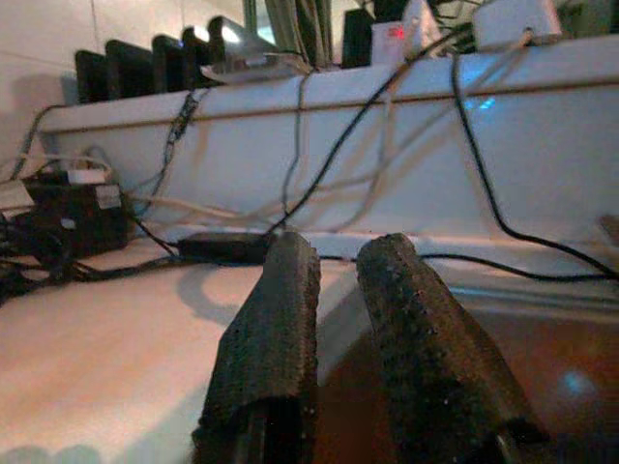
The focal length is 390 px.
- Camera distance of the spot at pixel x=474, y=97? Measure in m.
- 0.411 m.
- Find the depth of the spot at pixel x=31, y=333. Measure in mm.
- 331 mm.
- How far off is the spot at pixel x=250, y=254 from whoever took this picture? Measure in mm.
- 510 mm.
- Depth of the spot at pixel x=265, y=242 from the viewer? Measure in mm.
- 517 mm.
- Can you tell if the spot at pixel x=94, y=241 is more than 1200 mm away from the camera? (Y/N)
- N.
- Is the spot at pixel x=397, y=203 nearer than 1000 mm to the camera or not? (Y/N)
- Y.
